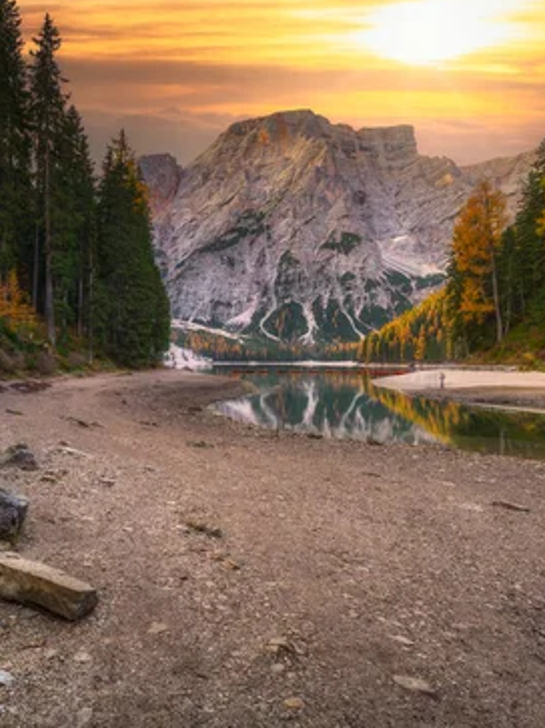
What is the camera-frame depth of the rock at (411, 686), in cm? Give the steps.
Opposite edges: (392, 679), (434, 690)
Real size parallel to the image plane ≈ 37.9 cm
Apparent size = √((434 - 392)² + (690 - 679)²) = 43 px
Focal length ≈ 540 px
Distance = focal length · real size / apparent size = 540 · 37.9 / 43 = 476.0 cm
